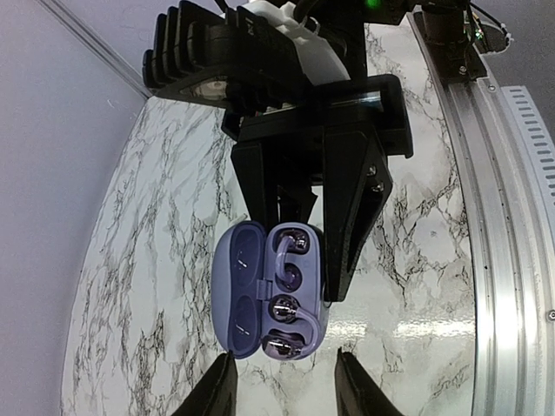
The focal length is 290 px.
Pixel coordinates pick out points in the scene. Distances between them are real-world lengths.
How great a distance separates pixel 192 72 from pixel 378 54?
16.76 inches

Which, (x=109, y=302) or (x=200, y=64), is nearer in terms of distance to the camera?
(x=200, y=64)

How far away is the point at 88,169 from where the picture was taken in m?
0.626

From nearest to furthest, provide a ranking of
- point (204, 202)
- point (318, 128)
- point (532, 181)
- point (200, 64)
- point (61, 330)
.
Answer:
point (200, 64)
point (318, 128)
point (532, 181)
point (204, 202)
point (61, 330)

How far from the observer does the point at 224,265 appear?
0.119 m

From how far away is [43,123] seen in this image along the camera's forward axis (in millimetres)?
517

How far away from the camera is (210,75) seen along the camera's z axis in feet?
0.246

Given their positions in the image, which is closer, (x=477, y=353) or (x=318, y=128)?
(x=318, y=128)

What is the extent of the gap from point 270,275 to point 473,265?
0.209 meters

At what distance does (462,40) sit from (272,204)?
40.2 centimetres

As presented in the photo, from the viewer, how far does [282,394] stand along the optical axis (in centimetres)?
25.5

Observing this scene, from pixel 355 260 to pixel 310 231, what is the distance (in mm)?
34

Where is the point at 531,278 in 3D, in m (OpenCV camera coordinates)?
(0.230, 0.062, 0.192)

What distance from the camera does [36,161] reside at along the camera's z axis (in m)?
0.503

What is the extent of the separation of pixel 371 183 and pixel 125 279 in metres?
0.456

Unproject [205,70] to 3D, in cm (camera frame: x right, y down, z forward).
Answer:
(-1.9, -3.6, 7.1)

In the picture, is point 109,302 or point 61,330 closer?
point 109,302

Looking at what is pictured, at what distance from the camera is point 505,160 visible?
0.247 m

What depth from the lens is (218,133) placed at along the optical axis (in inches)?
19.41

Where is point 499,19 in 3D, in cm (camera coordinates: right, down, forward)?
(36.1, -31.2, 31.6)

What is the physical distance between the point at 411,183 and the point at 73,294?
2.304 ft

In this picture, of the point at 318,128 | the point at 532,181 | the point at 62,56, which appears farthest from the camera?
the point at 62,56

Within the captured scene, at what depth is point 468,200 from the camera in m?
0.253
